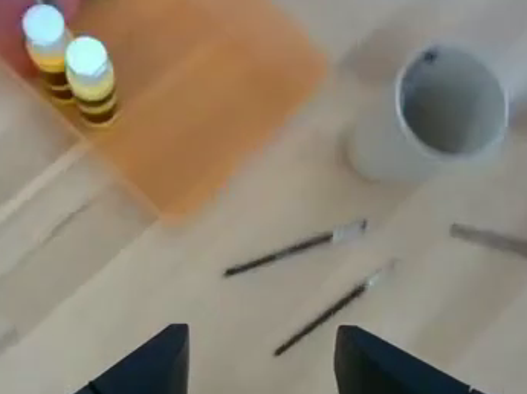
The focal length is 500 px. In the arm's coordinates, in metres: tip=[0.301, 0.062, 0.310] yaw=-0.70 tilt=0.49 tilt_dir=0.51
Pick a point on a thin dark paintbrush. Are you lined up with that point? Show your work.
Thin dark paintbrush: pixel (355, 229)
Spot straight below the gripper: (159, 323)
Offset right in the picture ≈ 0.178 m
Offset up in the picture ≈ 0.085 m
Picture right, in the arm's axes = (cos(yaw), sin(yaw)) = (cos(-0.70), sin(-0.70)) = (0.765, -0.644)
Picture up, in the arm's axes = (-sin(yaw), cos(yaw)) = (0.644, 0.765)
Move = offset right · picture right + offset up · picture up = 0.178 · (0.765, -0.644) + 0.085 · (0.644, 0.765) = (0.191, -0.050) m
New position = tip + move = (0.301, 0.062) + (0.191, -0.050) = (0.492, 0.012) m
Length of the move = √(0.191² + (-0.050)²) = 0.197 m
Lined up (within 0.02 m)? 0.197 ≥ 0.02, so no
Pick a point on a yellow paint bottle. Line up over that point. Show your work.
Yellow paint bottle: pixel (90, 72)
Spot straight below the gripper: (159, 323)
Offset right in the picture ≈ -0.054 m
Offset up in the picture ≈ 0.168 m
Picture right, in the arm's axes = (cos(yaw), sin(yaw)) = (cos(-0.70), sin(-0.70)) = (0.765, -0.644)
Picture up, in the arm's axes = (-sin(yaw), cos(yaw)) = (0.644, 0.765)
Move = offset right · picture right + offset up · picture up = -0.054 · (0.765, -0.644) + 0.168 · (0.644, 0.765) = (0.067, 0.163) m
New position = tip + move = (0.301, 0.062) + (0.067, 0.163) = (0.368, 0.225) m
Length of the move = √(0.067² + 0.163²) = 0.176 m
Lined up before moving (within 0.02 m)? 0.176 ≥ 0.02, so no
